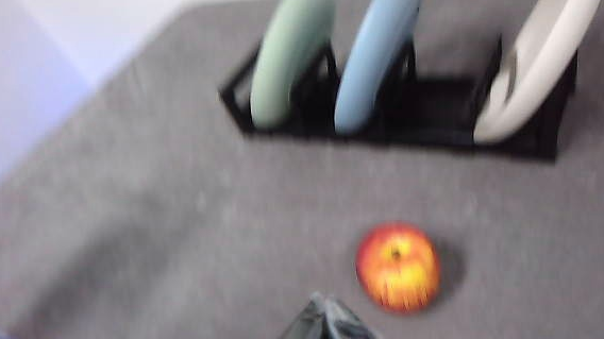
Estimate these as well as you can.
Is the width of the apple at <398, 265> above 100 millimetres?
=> no
